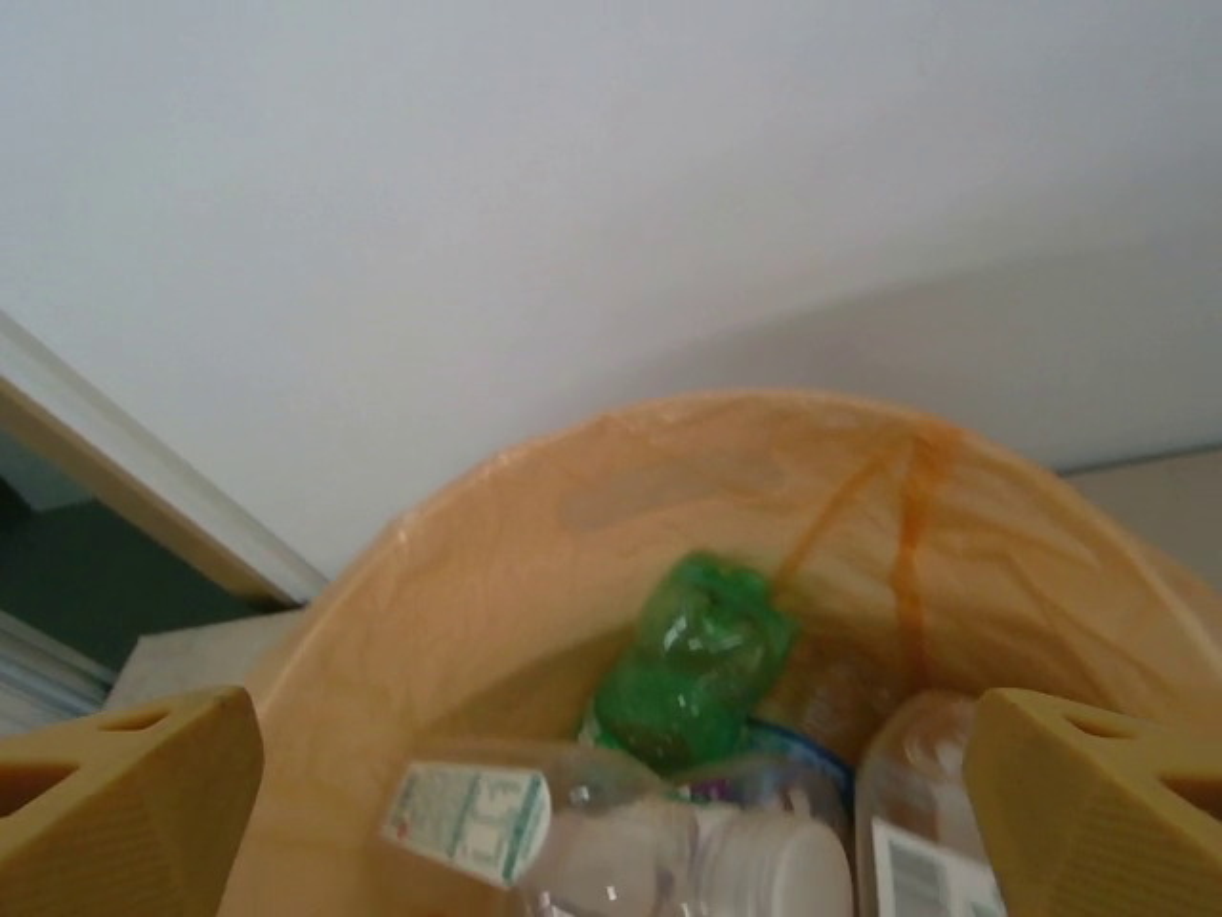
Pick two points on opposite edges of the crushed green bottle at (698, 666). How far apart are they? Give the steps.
Physical size: about 5.4 cm
Endpoints: (637, 635), (761, 699)
Size in the image = sqrt((761 - 637)^2 + (699 - 635)^2) = 140 px
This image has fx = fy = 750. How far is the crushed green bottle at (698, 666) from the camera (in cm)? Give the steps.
Depth = focal length * physical size / size in the image = 750 * 5.4 / 140 = 28.9 cm
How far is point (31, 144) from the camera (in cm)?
42.4
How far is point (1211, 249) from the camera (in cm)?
38.9
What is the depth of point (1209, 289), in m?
0.41
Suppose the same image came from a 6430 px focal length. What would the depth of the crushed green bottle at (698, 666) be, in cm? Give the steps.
Depth = focal length * physical size / size in the image = 6430 * 5.4 / 140 = 248.0 cm
